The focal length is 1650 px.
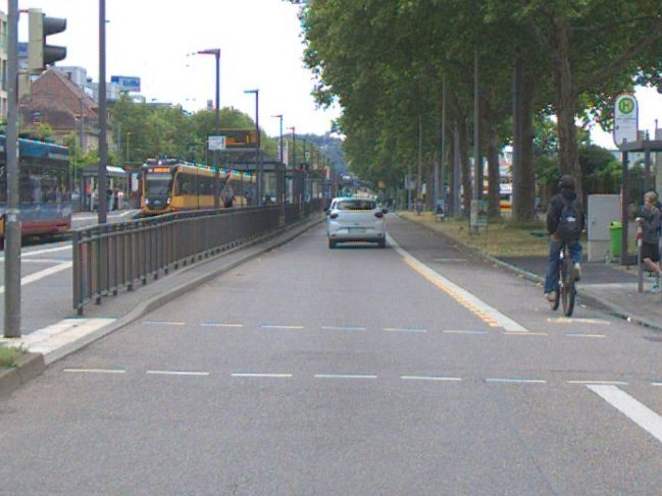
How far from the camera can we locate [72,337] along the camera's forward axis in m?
16.4

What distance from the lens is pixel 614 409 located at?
38.9 feet

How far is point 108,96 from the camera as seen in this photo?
72.4 ft

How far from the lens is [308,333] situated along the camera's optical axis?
17867 millimetres

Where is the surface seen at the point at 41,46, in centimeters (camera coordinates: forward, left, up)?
(1613, 284, 189)

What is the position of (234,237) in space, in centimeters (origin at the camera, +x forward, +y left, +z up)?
(4123, 242, 25)

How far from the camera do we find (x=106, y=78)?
22037 millimetres

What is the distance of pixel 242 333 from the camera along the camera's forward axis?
17.8 m

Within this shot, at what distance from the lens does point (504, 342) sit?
56.6ft

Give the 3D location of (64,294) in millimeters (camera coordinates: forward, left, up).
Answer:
(22766, 3661, -610)

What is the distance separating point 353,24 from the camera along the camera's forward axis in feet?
155

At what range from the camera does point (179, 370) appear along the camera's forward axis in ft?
45.3
